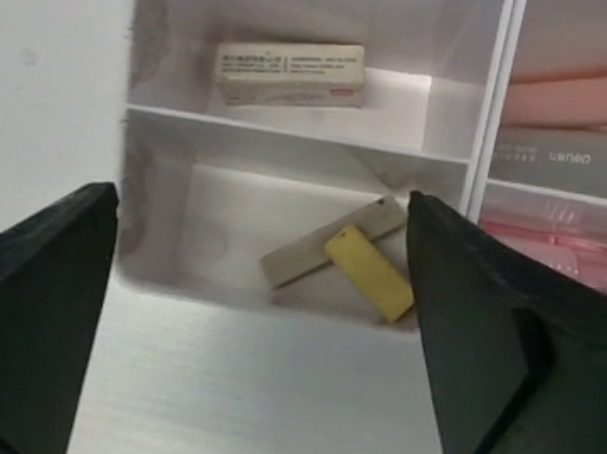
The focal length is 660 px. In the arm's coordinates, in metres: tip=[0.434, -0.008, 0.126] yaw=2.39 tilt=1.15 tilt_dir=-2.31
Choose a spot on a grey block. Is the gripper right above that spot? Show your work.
Grey block: at (310, 251)
Going straight down, the gripper lands at: (278, 247)
Offset right in the picture ≈ 0.011 m
Offset up in the picture ≈ -0.002 m
Picture right, in the arm's axes = (cos(yaw), sin(yaw)) = (cos(2.39), sin(2.39)) = (-0.731, 0.683)
Picture up, in the arm's axes = (-sin(yaw), cos(yaw)) = (-0.683, -0.731)
Move = offset right × picture right + offset up × picture up = 0.011 × (-0.731, 0.683) + (-0.002) × (-0.683, -0.731) = (-0.007, 0.009) m
Target = tip + move = (0.434, -0.008) + (-0.007, 0.009) = (0.427, 0.001) m
Distance to move = √((-0.007)² + 0.009²) = 0.011 m
Lined up (within 0.02 m)? 0.011 < 0.02, so yes
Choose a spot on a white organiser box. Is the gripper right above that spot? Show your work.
White organiser box: at (505, 42)
Going straight down, the gripper lands at: (278, 247)
Offset right in the picture ≈ 0.059 m
Offset up in the picture ≈ 0.039 m
Picture right, in the arm's axes = (cos(yaw), sin(yaw)) = (cos(2.39), sin(2.39)) = (-0.731, 0.683)
Picture up, in the arm's axes = (-sin(yaw), cos(yaw)) = (-0.683, -0.731)
Move = offset right × picture right + offset up × picture up = 0.059 × (-0.731, 0.683) + 0.039 × (-0.683, -0.731) = (-0.070, 0.012) m
Target = tip + move = (0.434, -0.008) + (-0.070, 0.012) = (0.364, 0.004) m
Distance to move = √((-0.070)² + 0.012²) = 0.071 m
Lined up (within 0.02 m)? 0.071 ≥ 0.02, so no
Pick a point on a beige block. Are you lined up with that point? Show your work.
Beige block: at (286, 74)
Going straight down, the gripper lands at: (278, 247)
Offset right in the picture ≈ 0.003 m
Offset up in the picture ≈ 0.058 m
Picture right, in the arm's axes = (cos(yaw), sin(yaw)) = (cos(2.39), sin(2.39)) = (-0.731, 0.683)
Picture up, in the arm's axes = (-sin(yaw), cos(yaw)) = (-0.683, -0.731)
Move = offset right × picture right + offset up × picture up = 0.003 × (-0.731, 0.683) + 0.058 × (-0.683, -0.731) = (-0.042, -0.040) m
Target = tip + move = (0.434, -0.008) + (-0.042, -0.040) = (0.392, -0.048) m
Distance to move = √((-0.042)² + (-0.040)²) = 0.058 m
Lined up (within 0.02 m)? 0.058 ≥ 0.02, so no
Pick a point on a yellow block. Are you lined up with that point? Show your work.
Yellow block: at (370, 273)
Going straight down, the gripper lands at: (278, 247)
Offset right in the picture ≈ 0.034 m
Offset up in the picture ≈ -0.010 m
Picture right, in the arm's axes = (cos(yaw), sin(yaw)) = (cos(2.39), sin(2.39)) = (-0.731, 0.683)
Picture up, in the arm's axes = (-sin(yaw), cos(yaw)) = (-0.683, -0.731)
Move = offset right × picture right + offset up × picture up = 0.034 × (-0.731, 0.683) + (-0.010) × (-0.683, -0.731) = (-0.018, 0.031) m
Target = tip + move = (0.434, -0.008) + (-0.018, 0.031) = (0.416, 0.023) m
Distance to move = √((-0.018)² + 0.031²) = 0.036 m
Lined up (within 0.02 m)? 0.036 ≥ 0.02, so no
